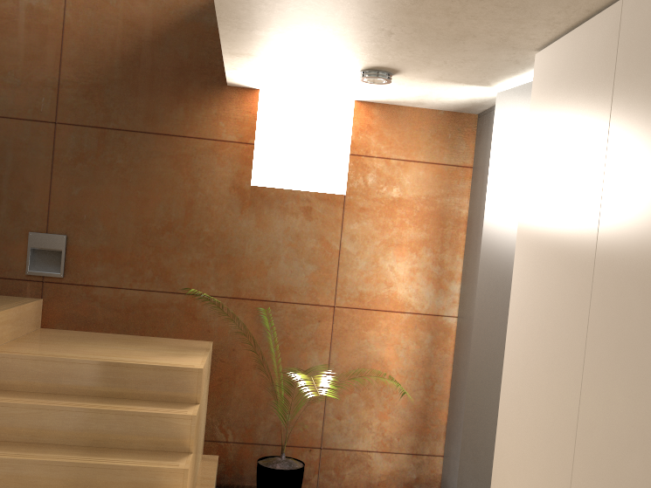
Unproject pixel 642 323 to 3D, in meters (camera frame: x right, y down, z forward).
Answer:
(0.92, 0.23, 2.24)

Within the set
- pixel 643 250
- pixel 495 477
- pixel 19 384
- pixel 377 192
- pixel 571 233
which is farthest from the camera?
pixel 377 192

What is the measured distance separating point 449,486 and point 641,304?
2.87 meters

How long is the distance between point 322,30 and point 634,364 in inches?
76.7

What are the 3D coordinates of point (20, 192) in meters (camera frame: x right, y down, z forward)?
(-1.85, -0.31, 4.74)

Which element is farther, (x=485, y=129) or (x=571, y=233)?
(x=485, y=129)

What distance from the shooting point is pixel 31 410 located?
354 centimetres

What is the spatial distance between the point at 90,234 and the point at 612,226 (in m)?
3.29

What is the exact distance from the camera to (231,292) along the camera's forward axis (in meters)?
4.86

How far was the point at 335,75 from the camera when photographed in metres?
4.27

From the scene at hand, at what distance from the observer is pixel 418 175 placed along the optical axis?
4.97 m

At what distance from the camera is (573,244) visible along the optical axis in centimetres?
278

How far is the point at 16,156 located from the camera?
4.74m

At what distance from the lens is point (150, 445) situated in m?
3.59

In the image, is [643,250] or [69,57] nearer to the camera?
[643,250]

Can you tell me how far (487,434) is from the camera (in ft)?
12.8

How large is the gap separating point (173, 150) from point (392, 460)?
95.2 inches

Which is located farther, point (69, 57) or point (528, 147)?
point (69, 57)

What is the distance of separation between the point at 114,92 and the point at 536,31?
2713mm

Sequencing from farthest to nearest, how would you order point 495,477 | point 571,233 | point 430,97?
point 430,97 > point 495,477 > point 571,233

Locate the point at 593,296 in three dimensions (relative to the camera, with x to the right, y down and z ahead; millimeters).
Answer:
(896, 175, 2575)

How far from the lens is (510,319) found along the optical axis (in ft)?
11.0

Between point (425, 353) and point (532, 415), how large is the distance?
6.56 feet
